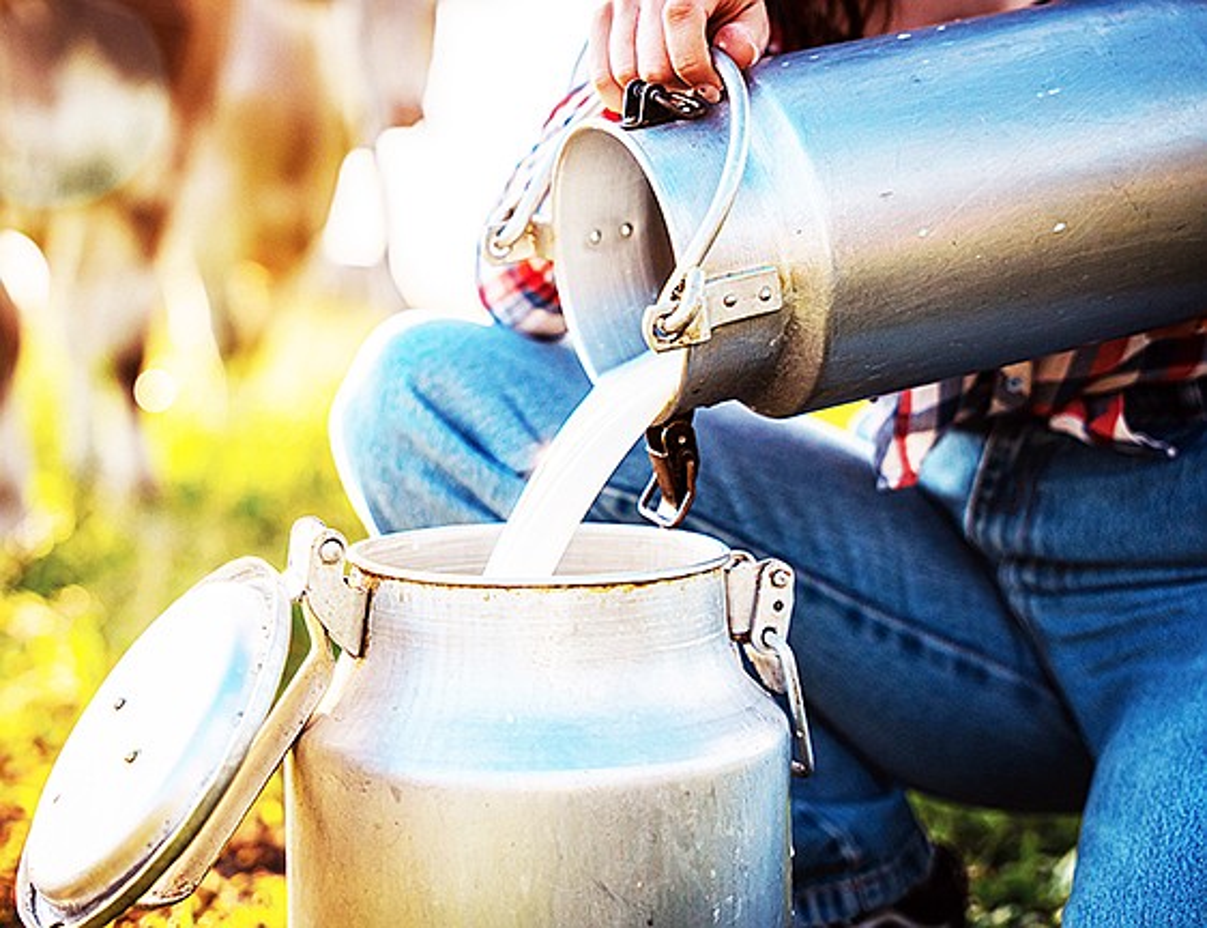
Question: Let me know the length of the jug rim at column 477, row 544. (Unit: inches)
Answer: 7.0in

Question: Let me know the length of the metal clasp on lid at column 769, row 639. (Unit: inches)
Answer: 4.0in

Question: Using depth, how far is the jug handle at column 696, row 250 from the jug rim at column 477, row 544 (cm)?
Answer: 20.6cm

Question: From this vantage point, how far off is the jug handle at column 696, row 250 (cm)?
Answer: 122.9cm

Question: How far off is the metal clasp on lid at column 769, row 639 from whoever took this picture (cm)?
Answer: 127.2cm

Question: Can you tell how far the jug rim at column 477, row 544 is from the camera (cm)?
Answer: 135.6cm

